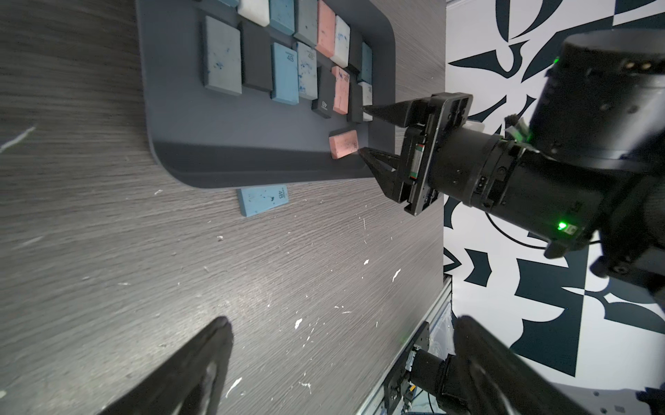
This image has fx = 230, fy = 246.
Is the straight-line distance between the gripper's fingertips and the pink eraser seen at (345, 141) at most 90 mm? No.
In the image, is the small blue-teal rectangular rubber eraser seen at (285, 56) down or up with respect to the pink eraser seen at (345, 141)? Up.
Does the gripper overshoot the blue eraser seen at (257, 199) with its fingertips when it advances 80 mm in its pointing direction? No.
